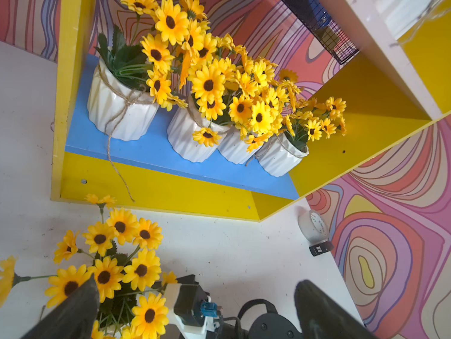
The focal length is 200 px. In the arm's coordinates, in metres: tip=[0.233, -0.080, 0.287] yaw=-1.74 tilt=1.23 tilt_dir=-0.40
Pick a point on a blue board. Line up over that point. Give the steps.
Blue board: at (149, 153)
Going straight down, the gripper lands at: (112, 324)
Error right in the picture ≈ -0.002 m
Error up in the picture ≈ 0.202 m
Picture right, in the arm's axes = (cos(yaw), sin(yaw)) = (cos(-1.74), sin(-1.74)) = (-0.168, -0.986)
Picture up, in the arm's axes = (-sin(yaw), cos(yaw)) = (0.986, -0.168)
Move = error right × picture right + error up × picture up = -0.002 × (-0.168, -0.986) + 0.202 × (0.986, -0.168) = (0.200, -0.032) m
Goal = tip + move = (0.233, -0.080) + (0.200, -0.032) = (0.433, -0.112) m
Length of the move = √(0.200² + (-0.032)²) = 0.203 m
Lined up before moving (within 0.02 m)? 0.203 ≥ 0.02, so no
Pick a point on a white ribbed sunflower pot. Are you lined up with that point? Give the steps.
White ribbed sunflower pot: at (105, 104)
Going straight down, the gripper lands at: (112, 324)
Error right in the picture ≈ -0.078 m
Error up in the picture ≈ 0.201 m
Picture right, in the arm's axes = (cos(yaw), sin(yaw)) = (cos(-1.74), sin(-1.74)) = (-0.168, -0.986)
Picture up, in the arm's axes = (-sin(yaw), cos(yaw)) = (0.986, -0.168)
Move = error right × picture right + error up × picture up = -0.078 × (-0.168, -0.986) + 0.201 × (0.986, -0.168) = (0.211, 0.043) m
Goal = tip + move = (0.233, -0.080) + (0.211, 0.043) = (0.444, -0.037) m
Length of the move = √(0.211² + 0.043²) = 0.215 m
Lined up (within 0.02 m)? 0.215 ≥ 0.02, so no
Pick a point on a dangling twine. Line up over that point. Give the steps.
Dangling twine: at (131, 100)
Going straight down, the gripper lands at: (112, 324)
Error right in the picture ≈ -0.051 m (as if seen from straight overhead; perspective puts the point's pixel right of the landing spot)
Error up in the picture ≈ 0.200 m
Picture right, in the arm's axes = (cos(yaw), sin(yaw)) = (cos(-1.74), sin(-1.74)) = (-0.168, -0.986)
Picture up, in the arm's axes = (-sin(yaw), cos(yaw)) = (0.986, -0.168)
Move = error right × picture right + error up × picture up = -0.051 × (-0.168, -0.986) + 0.200 × (0.986, -0.168) = (0.206, 0.017) m
Goal = tip + move = (0.233, -0.080) + (0.206, 0.017) = (0.439, -0.063) m
Length of the move = √(0.206² + 0.017²) = 0.207 m
Lined up before moving (within 0.02 m)? 0.207 ≥ 0.02, so no
